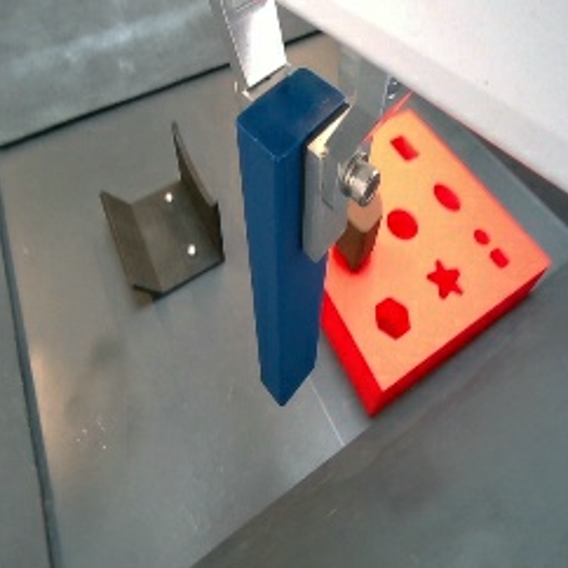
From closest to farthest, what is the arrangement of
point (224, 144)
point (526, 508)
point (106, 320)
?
point (526, 508)
point (106, 320)
point (224, 144)

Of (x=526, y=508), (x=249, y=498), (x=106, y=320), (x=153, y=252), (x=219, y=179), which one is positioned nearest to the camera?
(x=526, y=508)

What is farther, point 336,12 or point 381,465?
point 381,465

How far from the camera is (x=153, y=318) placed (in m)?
0.40

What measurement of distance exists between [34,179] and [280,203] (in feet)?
1.66

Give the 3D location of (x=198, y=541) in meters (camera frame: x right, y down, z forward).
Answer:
(-0.073, 0.164, 0.309)

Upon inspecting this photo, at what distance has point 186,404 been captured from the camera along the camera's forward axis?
0.36 m

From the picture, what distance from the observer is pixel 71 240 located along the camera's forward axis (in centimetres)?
44.7

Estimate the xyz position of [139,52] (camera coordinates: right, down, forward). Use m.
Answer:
(-0.226, -0.272, 0.566)

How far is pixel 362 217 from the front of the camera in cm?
34.1

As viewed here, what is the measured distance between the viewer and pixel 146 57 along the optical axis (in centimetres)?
57.0

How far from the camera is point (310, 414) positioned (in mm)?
361

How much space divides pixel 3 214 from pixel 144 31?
0.29 meters

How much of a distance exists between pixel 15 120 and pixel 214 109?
28.3 cm

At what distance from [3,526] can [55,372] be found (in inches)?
4.57

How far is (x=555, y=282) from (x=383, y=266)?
0.712 ft

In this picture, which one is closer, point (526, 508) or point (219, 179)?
point (526, 508)

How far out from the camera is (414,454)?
0.965ft

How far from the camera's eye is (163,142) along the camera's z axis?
0.53 metres

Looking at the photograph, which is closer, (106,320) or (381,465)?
(381,465)

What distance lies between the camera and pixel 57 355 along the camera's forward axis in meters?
0.38

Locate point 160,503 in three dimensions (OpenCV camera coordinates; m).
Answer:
(-0.109, 0.145, 0.321)

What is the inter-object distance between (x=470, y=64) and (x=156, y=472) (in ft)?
1.13
